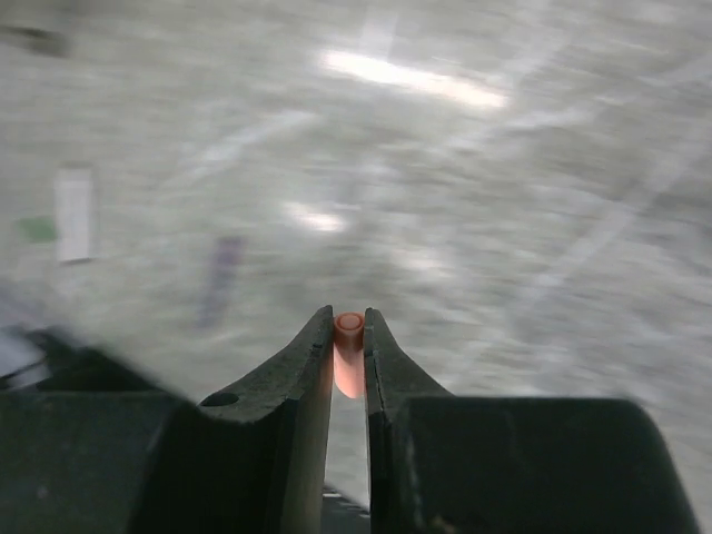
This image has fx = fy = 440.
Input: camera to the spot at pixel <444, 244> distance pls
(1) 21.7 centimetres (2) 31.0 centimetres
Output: 2
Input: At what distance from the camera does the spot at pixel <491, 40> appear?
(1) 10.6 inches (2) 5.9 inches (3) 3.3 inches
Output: 1
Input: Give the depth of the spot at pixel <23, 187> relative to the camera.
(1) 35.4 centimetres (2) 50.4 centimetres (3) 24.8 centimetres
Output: 2
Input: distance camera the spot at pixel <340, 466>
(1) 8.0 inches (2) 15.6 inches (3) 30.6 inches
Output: 2
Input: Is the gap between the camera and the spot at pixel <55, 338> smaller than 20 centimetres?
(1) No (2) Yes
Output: 1
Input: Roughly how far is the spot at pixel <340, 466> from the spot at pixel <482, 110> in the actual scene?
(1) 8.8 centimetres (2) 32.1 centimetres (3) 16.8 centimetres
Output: 2
